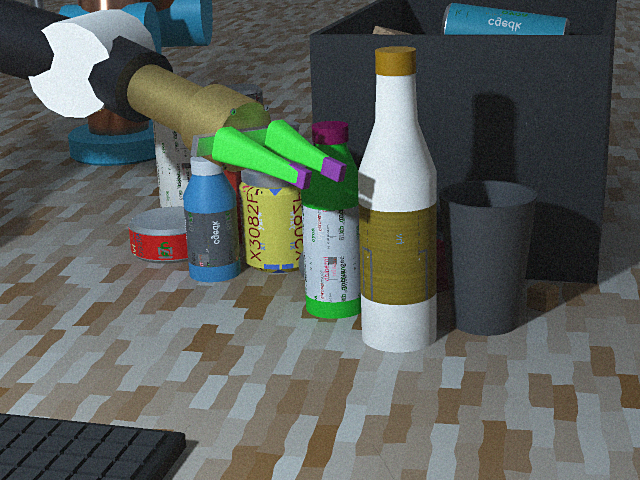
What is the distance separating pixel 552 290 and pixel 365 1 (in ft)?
7.774

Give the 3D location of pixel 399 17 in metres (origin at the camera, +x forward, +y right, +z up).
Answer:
(1.259, 0.096, 0.270)

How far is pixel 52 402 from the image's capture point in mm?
753

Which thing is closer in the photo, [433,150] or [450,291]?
[450,291]

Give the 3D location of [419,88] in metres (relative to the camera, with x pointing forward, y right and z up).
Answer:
(0.916, 0.088, 0.134)

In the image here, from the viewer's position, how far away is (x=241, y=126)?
0.764m

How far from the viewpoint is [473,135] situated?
0.917 meters

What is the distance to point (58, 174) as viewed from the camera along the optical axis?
135.4cm

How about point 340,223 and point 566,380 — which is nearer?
point 566,380

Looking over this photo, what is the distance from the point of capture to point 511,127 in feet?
2.969

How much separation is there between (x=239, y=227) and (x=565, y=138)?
346mm

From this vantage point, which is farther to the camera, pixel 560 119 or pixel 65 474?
pixel 560 119

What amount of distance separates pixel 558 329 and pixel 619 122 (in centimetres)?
75.9

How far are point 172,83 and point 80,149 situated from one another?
24.61 inches

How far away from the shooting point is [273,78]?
1956mm

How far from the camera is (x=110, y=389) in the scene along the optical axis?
769 millimetres

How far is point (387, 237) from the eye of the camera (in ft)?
2.563
